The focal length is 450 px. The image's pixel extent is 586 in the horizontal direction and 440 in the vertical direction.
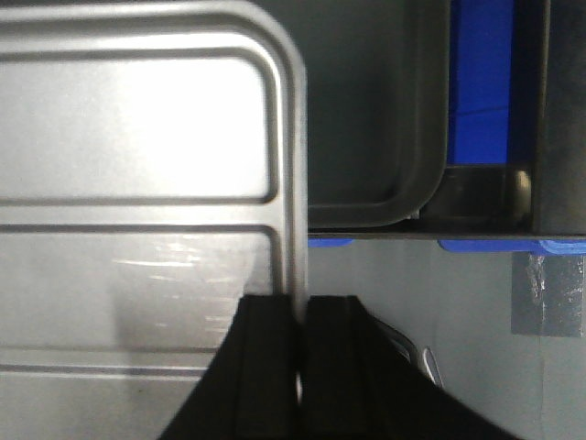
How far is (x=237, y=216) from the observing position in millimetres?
142

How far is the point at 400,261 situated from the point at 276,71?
0.919 meters

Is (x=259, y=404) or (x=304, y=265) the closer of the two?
(x=259, y=404)

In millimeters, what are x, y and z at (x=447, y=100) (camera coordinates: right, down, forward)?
(80, -53, 234)

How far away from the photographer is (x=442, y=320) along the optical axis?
0.969 meters

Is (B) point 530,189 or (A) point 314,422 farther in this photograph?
(B) point 530,189

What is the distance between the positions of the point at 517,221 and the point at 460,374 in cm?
83.7

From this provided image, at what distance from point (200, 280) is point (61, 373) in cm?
6.5

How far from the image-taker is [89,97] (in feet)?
0.461

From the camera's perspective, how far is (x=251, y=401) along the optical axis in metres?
0.081

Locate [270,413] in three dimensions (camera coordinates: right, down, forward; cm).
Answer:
(-0.4, 3.5, 7.6)

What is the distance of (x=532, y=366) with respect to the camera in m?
0.735

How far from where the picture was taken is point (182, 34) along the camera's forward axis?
0.402 ft

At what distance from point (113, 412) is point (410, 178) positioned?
173 mm

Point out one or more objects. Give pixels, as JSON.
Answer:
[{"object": "blue box", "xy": [482, 82]}]

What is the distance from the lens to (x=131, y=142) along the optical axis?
143 mm

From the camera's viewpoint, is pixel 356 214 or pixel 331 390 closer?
pixel 331 390

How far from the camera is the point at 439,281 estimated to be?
98.1 centimetres
